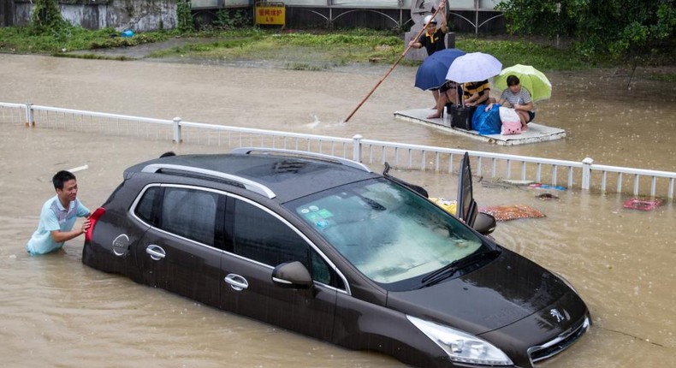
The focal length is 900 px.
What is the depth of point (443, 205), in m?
9.844
